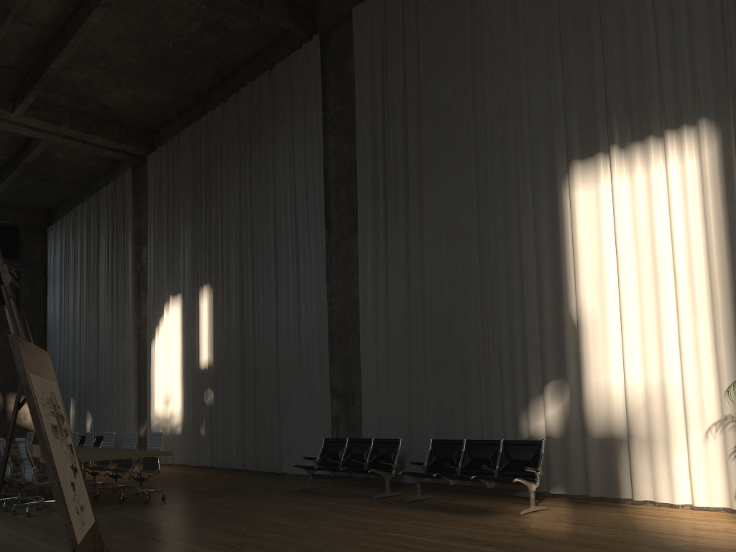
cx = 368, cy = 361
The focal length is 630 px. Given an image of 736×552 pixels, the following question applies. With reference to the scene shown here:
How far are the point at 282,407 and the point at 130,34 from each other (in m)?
8.52

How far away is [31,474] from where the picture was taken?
841 cm

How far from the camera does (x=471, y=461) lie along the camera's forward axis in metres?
8.35

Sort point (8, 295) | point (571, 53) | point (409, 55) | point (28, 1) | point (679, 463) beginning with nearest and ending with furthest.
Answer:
point (8, 295) → point (679, 463) → point (571, 53) → point (409, 55) → point (28, 1)

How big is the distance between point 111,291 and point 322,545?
1592 cm

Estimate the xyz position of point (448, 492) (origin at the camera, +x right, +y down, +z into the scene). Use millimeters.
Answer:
(1198, 1963, 9443)

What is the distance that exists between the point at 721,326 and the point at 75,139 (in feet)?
54.6

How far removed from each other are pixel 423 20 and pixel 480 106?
2166mm

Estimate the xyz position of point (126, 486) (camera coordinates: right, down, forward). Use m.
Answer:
(-3.93, 2.04, 10.26)

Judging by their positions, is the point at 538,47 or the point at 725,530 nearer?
the point at 725,530

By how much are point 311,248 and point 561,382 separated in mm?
5998

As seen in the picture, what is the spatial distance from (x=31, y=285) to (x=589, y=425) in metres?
23.0

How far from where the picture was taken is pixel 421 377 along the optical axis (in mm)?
10055

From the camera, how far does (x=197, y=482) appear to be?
12050mm

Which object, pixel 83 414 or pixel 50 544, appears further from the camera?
pixel 83 414

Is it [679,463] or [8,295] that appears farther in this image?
[679,463]

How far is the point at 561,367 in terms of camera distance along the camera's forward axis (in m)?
8.33

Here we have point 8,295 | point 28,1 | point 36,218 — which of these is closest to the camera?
point 8,295

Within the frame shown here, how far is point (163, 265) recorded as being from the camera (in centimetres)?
1698

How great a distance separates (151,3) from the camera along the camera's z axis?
1241cm

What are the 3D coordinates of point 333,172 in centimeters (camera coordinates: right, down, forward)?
(-67, -364, 1218)

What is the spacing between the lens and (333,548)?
227 inches

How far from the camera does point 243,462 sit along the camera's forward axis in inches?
541
